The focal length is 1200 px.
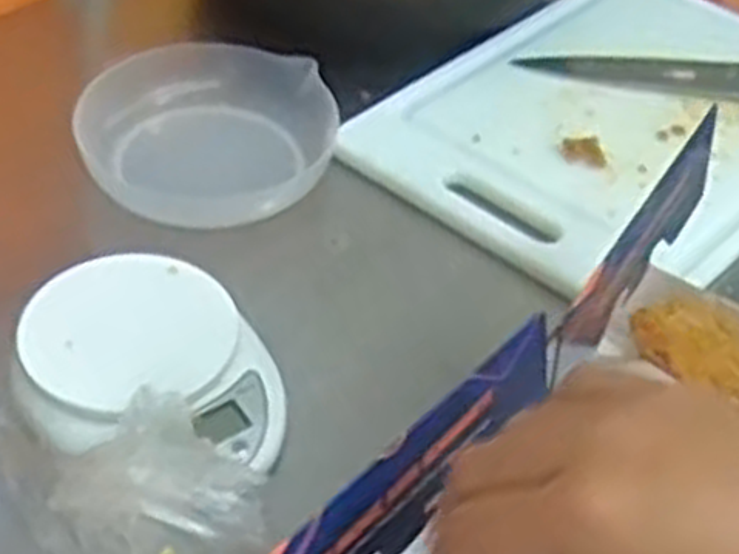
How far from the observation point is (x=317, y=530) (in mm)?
373

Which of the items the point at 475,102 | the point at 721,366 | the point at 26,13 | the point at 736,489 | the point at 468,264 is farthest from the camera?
the point at 26,13

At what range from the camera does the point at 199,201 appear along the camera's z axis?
0.726 metres

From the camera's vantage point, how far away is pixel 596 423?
0.327 meters

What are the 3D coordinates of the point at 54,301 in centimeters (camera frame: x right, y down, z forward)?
(-15.8, 1.2, 60.5)

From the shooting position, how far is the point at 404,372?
65.0 centimetres

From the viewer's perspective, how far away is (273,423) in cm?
59.9

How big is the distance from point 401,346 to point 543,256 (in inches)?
4.06

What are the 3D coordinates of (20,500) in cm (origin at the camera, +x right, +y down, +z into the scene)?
(-15.8, 10.1, 54.7)

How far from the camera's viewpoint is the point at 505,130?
77.8 cm

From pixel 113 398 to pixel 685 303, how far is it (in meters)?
0.290

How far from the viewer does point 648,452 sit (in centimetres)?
31.2

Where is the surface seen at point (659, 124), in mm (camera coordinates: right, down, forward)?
(194, -102, 798)

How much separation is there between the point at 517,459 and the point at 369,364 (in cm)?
32.5

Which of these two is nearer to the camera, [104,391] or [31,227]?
[104,391]

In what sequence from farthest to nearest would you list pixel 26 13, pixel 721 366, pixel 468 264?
pixel 26 13 > pixel 468 264 > pixel 721 366

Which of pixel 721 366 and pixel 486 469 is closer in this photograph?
pixel 486 469

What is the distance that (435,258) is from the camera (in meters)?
0.708

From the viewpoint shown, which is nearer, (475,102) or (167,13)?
(475,102)

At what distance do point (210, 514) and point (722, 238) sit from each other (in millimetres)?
383

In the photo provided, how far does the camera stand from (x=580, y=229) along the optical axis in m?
0.709

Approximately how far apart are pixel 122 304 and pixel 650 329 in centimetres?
26.5

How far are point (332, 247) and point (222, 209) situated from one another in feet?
0.237
